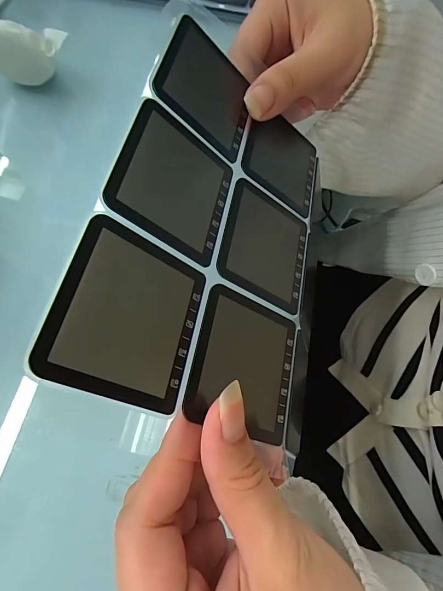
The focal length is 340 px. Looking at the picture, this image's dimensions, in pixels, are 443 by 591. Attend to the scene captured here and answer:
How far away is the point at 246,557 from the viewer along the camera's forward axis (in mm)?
108

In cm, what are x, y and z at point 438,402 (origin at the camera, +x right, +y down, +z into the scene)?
(14.8, 7.3, 23.6)

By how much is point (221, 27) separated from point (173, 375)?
1.251ft

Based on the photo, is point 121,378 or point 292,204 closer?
point 121,378

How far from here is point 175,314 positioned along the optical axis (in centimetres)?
12.7

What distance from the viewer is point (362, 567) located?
12.8cm

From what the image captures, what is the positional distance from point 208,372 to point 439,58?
233 mm

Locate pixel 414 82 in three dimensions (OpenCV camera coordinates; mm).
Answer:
(122, -136, 220)

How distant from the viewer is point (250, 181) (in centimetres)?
17.0

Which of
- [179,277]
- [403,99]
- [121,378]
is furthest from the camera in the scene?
[403,99]

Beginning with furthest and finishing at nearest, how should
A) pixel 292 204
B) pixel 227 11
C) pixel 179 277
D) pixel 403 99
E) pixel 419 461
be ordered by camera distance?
pixel 227 11 > pixel 419 461 > pixel 403 99 > pixel 292 204 > pixel 179 277

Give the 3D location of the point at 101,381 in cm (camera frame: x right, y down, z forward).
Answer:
(-3.7, 2.6, 10.3)

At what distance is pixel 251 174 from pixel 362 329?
0.240 m

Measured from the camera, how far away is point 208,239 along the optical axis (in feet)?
0.477

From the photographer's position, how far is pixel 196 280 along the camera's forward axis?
136mm

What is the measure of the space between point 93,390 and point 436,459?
0.279 metres

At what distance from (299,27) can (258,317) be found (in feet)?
0.537

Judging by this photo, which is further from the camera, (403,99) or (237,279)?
(403,99)

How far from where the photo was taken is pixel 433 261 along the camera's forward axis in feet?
0.863

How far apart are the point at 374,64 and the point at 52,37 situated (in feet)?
0.853

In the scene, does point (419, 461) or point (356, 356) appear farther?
point (356, 356)

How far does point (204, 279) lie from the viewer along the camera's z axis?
139 millimetres

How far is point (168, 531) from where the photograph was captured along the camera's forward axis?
0.343 feet
